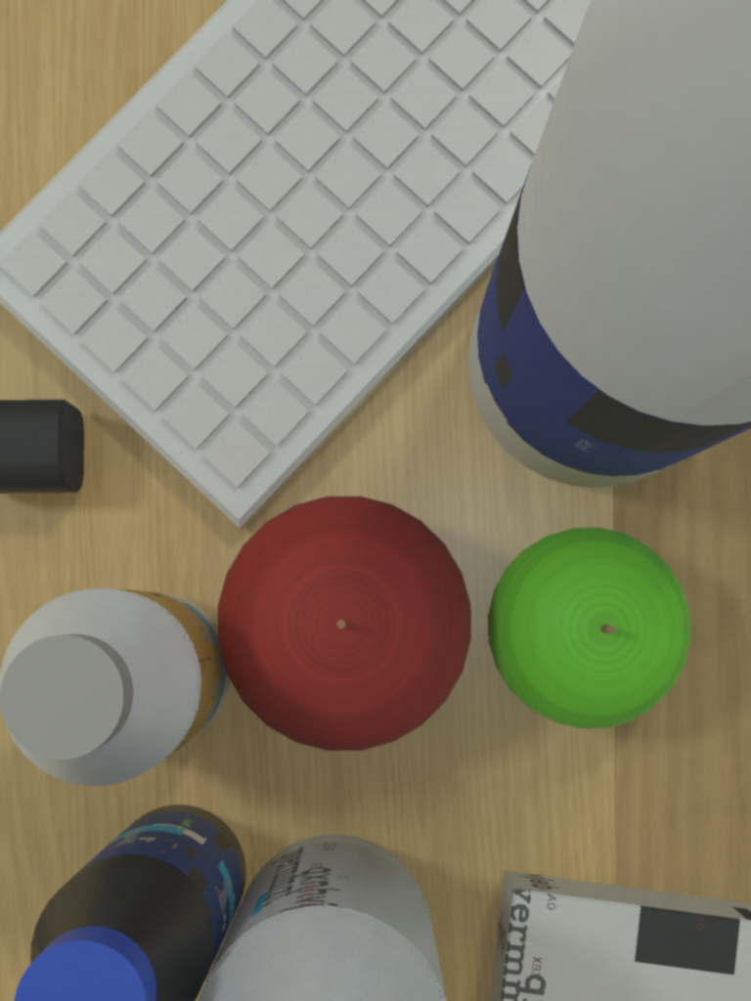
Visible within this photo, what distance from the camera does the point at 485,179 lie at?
0.439m

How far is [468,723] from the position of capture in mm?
442

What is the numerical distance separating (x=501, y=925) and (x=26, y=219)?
0.939 ft

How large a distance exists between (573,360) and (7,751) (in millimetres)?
256

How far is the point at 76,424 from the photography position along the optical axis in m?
0.437

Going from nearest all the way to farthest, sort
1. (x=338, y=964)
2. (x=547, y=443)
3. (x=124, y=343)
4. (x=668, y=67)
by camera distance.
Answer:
(x=668, y=67)
(x=338, y=964)
(x=547, y=443)
(x=124, y=343)

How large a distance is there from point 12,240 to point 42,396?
5.4 centimetres

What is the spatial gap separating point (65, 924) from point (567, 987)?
0.559 ft

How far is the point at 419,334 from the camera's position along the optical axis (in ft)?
1.441

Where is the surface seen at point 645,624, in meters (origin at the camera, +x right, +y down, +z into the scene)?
(0.081, 0.037, 0.387)

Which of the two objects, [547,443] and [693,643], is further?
[693,643]

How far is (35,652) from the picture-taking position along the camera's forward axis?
314 millimetres

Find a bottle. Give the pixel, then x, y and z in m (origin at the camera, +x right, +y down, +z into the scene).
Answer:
[110, 682], at (-0.064, 0.044, 0.313)

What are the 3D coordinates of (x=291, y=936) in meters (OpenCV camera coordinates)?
(-0.020, 0.105, 0.312)

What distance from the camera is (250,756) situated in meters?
0.441

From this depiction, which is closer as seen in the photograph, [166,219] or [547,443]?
[547,443]

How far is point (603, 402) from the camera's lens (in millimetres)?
302

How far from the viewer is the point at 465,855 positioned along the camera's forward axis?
0.438 meters
